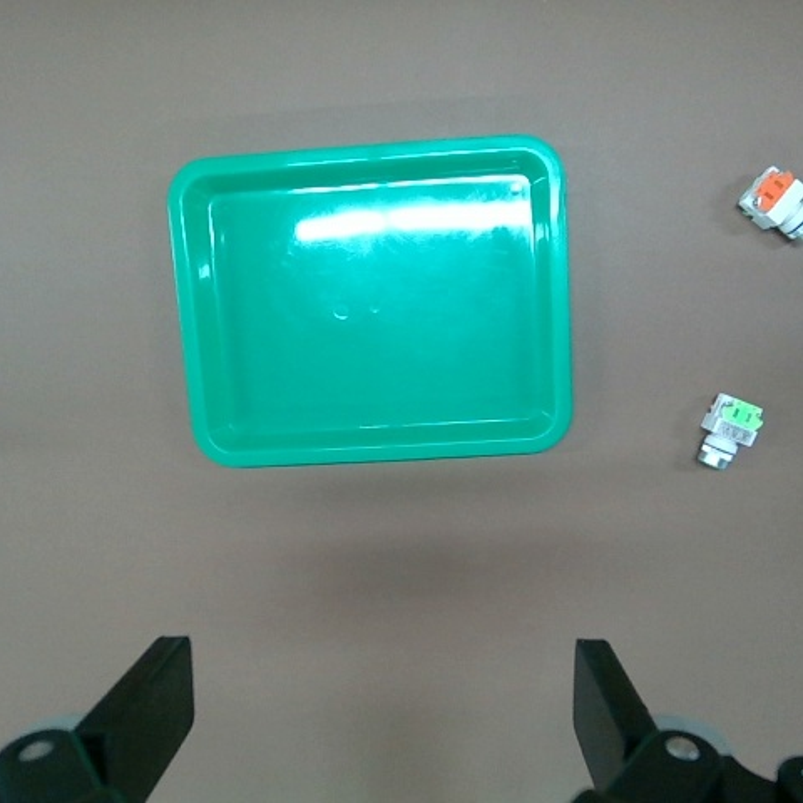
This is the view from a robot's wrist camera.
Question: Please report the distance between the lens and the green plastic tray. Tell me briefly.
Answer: 57.2 centimetres from the camera.

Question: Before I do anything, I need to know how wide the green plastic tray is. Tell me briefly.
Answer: Close to 32.7 centimetres.

